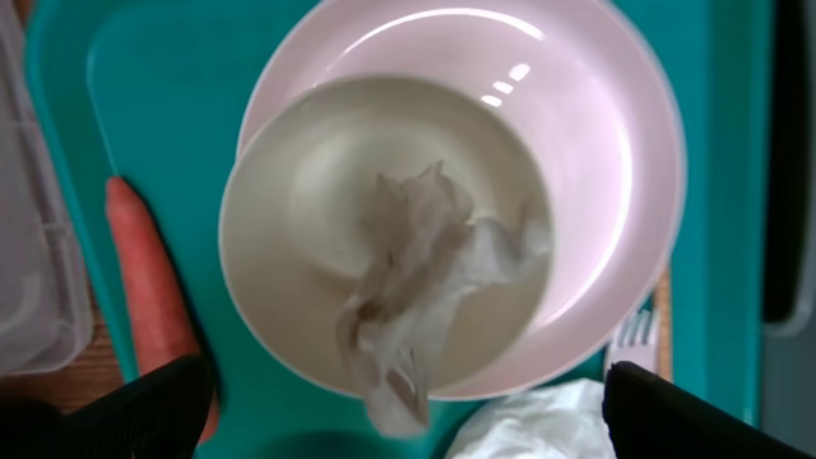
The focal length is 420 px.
The teal tray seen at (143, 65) — left of the gripper or not?
A: No
B: Yes
B

Which direction and how far sideways to align the fingertips with the white plastic fork?
A: 11.0cm to the left
B: 11.0cm to the right
B

I'd like the distance from the camera to the teal tray.
A: 18.1cm
B: 8.7cm
C: 4.1cm
D: 37.7cm
A

